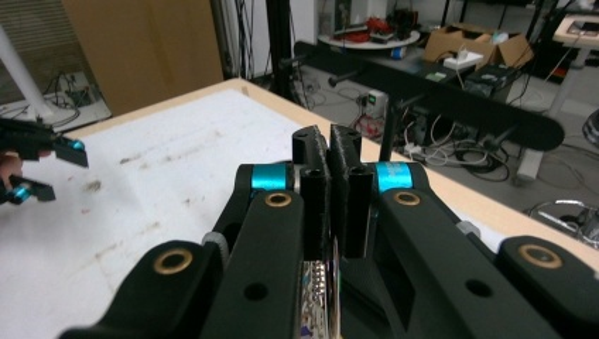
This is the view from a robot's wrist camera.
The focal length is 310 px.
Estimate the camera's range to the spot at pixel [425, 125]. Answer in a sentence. Along the camera's viewing axis, the spot at pixel [425, 125] is 1.589 m out.
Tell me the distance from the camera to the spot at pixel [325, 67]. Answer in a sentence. The spot at pixel [325, 67] has a depth from the camera of 0.307 m.
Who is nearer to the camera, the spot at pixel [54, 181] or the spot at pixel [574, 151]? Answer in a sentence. Comparing how far the spot at pixel [54, 181] and the spot at pixel [574, 151] are from the camera, the nearer is the spot at pixel [54, 181].
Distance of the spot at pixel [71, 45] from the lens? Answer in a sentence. From the lens, the spot at pixel [71, 45] is about 2.808 m away.
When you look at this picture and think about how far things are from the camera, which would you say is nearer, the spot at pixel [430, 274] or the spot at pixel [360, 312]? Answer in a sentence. Between the spot at pixel [430, 274] and the spot at pixel [360, 312], the one more in the foreground is the spot at pixel [430, 274].
